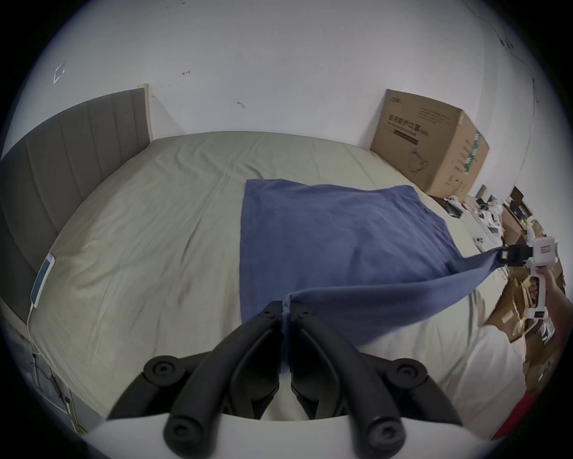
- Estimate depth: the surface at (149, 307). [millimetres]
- Estimated at 171 mm.
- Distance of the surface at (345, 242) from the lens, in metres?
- Somewhere near 0.318 m.
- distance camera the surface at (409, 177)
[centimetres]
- Estimated at 76.1 cm.
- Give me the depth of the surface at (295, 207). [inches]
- 14.8 in, roughly.
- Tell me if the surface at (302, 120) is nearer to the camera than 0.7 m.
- Nope
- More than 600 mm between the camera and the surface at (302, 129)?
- Yep
